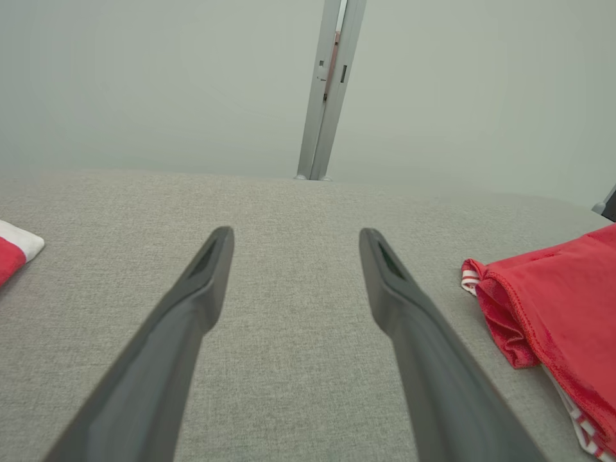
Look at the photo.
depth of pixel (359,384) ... 20.8 centimeters
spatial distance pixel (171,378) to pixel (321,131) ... 71.5 centimeters
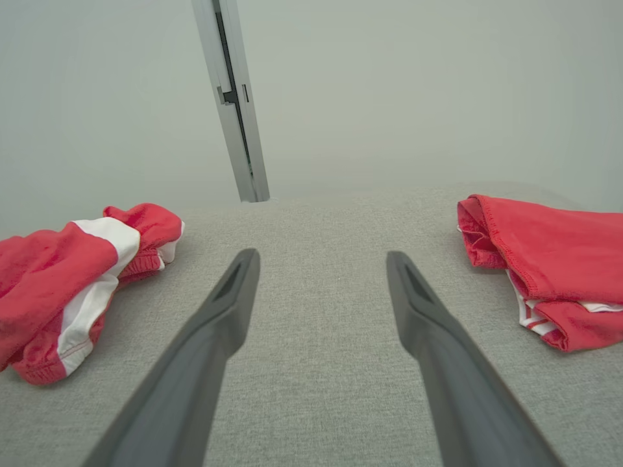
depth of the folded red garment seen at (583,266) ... 25.3 centimeters
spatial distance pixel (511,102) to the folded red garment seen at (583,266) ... 55.3 centimeters
